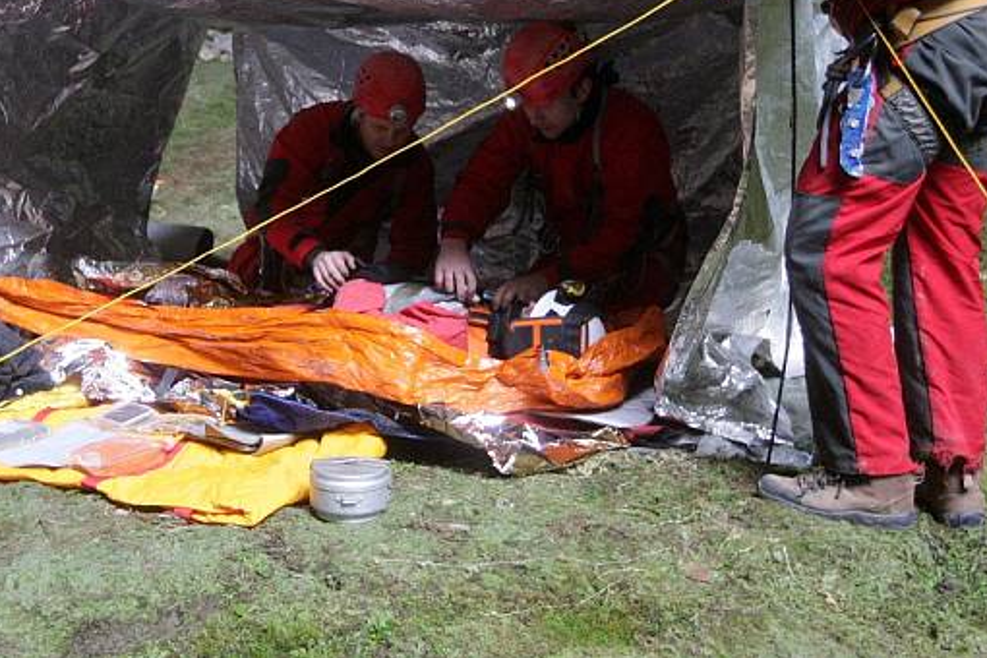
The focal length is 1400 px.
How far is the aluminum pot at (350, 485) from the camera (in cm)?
298.2
